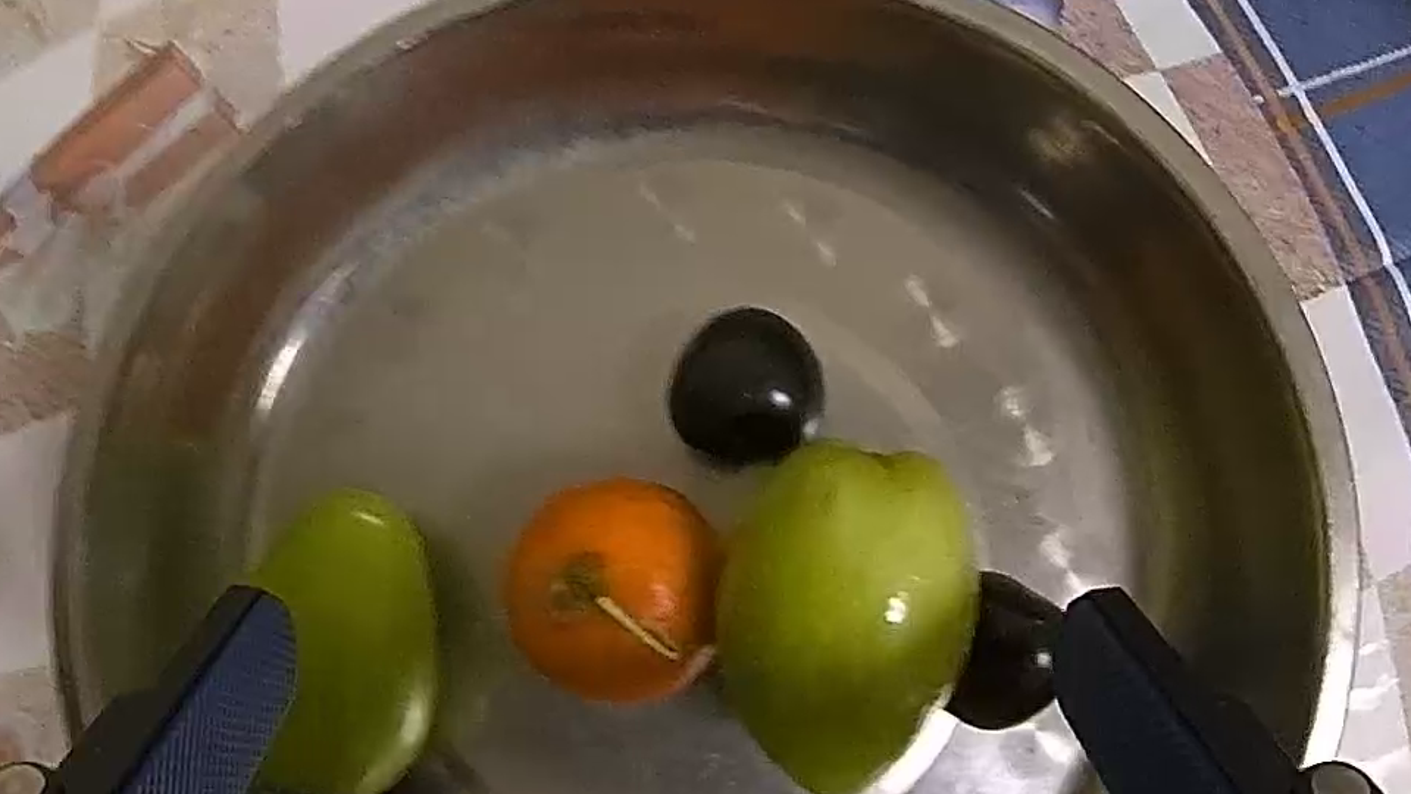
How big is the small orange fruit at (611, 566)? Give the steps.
Real size ≈ 3.6 cm
Opposite edges: (600, 702), (619, 479)
Size in pixels = √((619 − 600)² + (702 − 479)²) = 224 px
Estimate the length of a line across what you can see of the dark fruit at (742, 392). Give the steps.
Real size ≈ 2.7 cm
Opposite edges: (682, 439), (807, 343)
Size in pixels = √((807 − 682)² + (439 − 343)²) = 158 px
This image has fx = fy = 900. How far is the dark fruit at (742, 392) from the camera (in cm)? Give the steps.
Depth = focal length × real size / size in pixels = 900 × 2.7 / 158 = 15.4 cm
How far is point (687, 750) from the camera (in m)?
0.152
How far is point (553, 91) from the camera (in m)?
0.181
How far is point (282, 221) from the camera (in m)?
0.172
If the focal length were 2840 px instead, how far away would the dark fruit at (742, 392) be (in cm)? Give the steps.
Depth = focal length × real size / size in pixels = 2840 × 2.7 / 158 = 48.5 cm
